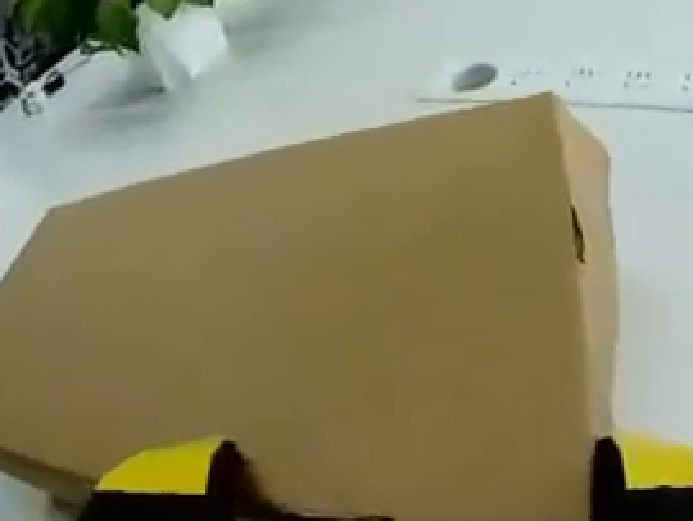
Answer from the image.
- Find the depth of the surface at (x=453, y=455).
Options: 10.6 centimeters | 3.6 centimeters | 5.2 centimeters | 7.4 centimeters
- 10.6 centimeters
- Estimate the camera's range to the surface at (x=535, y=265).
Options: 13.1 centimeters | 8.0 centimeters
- 13.1 centimeters
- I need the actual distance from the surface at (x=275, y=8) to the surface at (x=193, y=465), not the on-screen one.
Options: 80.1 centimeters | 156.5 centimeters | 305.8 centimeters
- 80.1 centimeters
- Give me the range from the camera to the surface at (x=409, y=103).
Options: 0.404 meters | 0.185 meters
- 0.404 meters
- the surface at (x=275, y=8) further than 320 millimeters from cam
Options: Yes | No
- Yes
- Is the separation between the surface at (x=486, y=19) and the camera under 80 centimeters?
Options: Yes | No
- Yes
